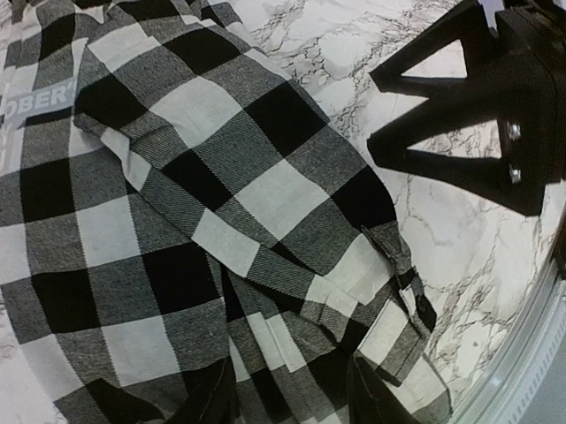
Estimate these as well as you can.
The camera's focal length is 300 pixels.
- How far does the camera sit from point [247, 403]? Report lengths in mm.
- 156 millimetres
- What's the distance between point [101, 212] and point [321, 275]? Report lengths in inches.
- 6 inches
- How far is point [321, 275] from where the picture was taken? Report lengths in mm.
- 182 millimetres
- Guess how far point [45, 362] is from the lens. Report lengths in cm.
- 12 centimetres
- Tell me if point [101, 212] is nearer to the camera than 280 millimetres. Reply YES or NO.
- YES
